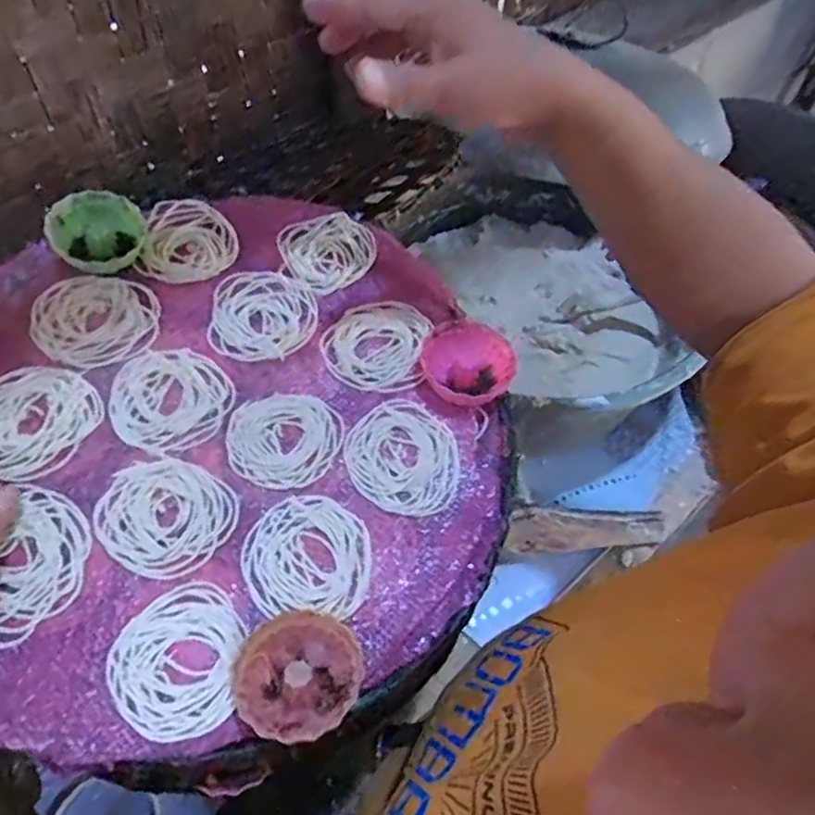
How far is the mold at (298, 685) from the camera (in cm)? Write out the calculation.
Opposite edges: (299, 610), (299, 743)
True size ≈ 6.7 cm
Size in the image = 743 − 610 = 133 px
Focal length ≈ 640 px
Depth = focal length × true size / size in the image = 640 × 6.7 / 133 = 32.2 cm
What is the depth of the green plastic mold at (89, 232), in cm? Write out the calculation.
Opposite edges: (43, 231), (148, 231)
True size ≈ 7.2 cm
Size in the image = 148 − 43 = 105 px
Depth = focal length × true size / size in the image = 640 × 7.2 / 105 = 43.9 cm
